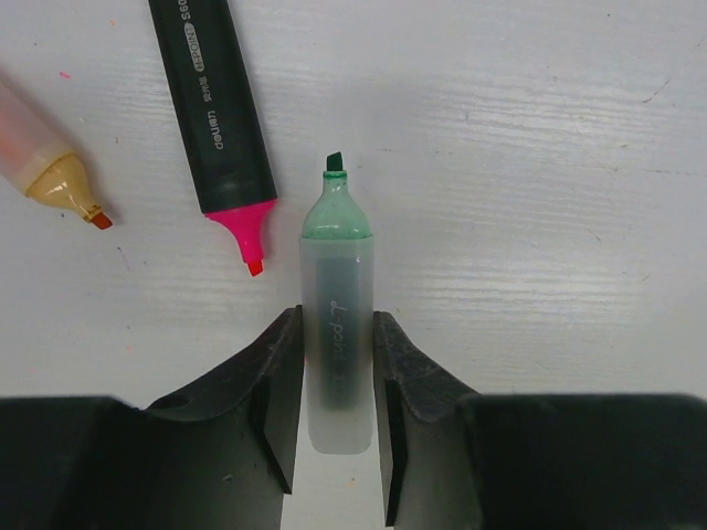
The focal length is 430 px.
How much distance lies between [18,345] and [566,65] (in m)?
0.24

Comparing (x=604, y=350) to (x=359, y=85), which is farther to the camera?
(x=604, y=350)

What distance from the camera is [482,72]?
0.15m

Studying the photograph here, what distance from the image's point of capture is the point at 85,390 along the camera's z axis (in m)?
0.18

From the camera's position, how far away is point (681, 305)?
18.2 centimetres

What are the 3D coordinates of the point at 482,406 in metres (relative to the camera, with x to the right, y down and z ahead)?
(0.010, 0.011, 0.034)

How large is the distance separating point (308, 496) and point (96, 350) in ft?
0.39

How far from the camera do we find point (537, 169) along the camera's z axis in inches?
6.41

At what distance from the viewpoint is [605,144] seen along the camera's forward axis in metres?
0.16

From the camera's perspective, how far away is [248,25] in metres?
0.14

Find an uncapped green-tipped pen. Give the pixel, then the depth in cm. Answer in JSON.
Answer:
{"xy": [334, 266], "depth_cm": 13.2}

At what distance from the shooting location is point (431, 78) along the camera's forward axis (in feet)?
0.50

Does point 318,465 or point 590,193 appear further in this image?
point 318,465

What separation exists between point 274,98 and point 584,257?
136 millimetres

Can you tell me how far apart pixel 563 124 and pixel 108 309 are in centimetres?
19.1

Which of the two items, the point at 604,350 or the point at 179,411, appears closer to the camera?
the point at 179,411

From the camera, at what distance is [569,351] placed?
0.615 ft

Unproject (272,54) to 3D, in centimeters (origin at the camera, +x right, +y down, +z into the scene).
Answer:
(-2.9, -7.4, 14.7)
